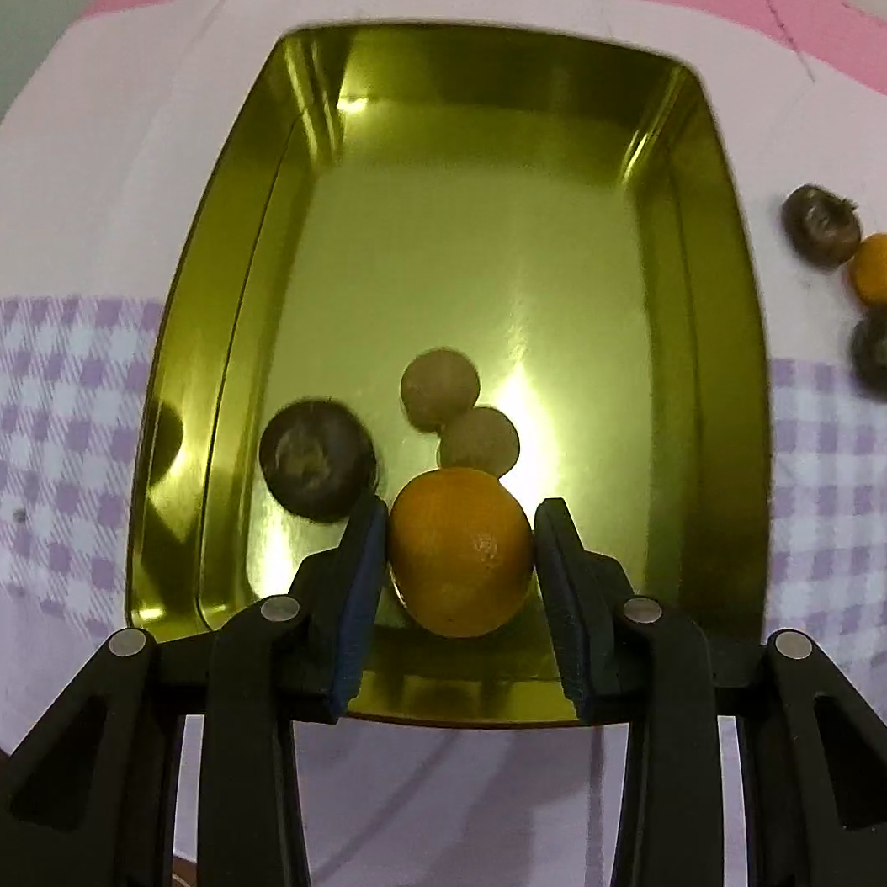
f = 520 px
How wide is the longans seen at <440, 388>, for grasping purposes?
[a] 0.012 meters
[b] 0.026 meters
b
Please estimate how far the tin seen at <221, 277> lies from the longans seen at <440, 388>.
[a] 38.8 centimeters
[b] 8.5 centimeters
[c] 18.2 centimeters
b
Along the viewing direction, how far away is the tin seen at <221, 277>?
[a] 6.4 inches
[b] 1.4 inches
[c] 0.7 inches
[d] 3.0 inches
a
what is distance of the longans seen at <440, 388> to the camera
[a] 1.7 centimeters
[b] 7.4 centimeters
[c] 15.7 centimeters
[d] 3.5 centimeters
c
